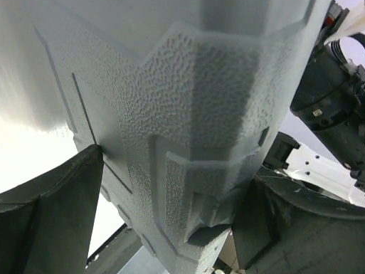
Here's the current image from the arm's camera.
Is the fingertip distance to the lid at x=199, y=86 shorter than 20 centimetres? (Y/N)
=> Y
